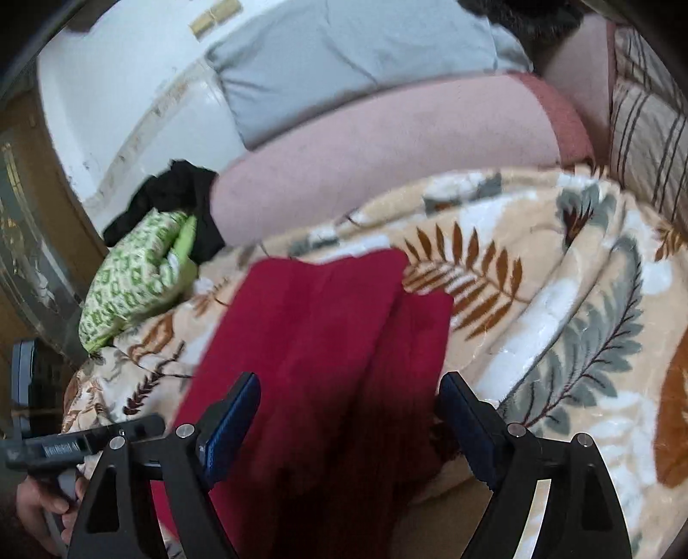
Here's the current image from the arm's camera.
is the black cloth near 181,194 behind the long pink bolster near 387,151 depth-wise
Return a boolean. Answer: True
Distance of point 179,109 from the lens, in m? Answer: Relative to the camera, point 179,109 sits at a depth of 0.534 m.
Find out if point 516,248 is farther than 0.3 m from the camera
Return a boolean. Answer: False
For this photo, is the cream blanket near 538,301 or the green-and-white patterned cloth near 133,284 closer to the camera? Answer: Of the green-and-white patterned cloth near 133,284 and the cream blanket near 538,301, the one nearer the lens is the cream blanket.
What depth does the camera see point 475,318 at, in m? Answer: The camera sees point 475,318 at a depth of 0.191 m.
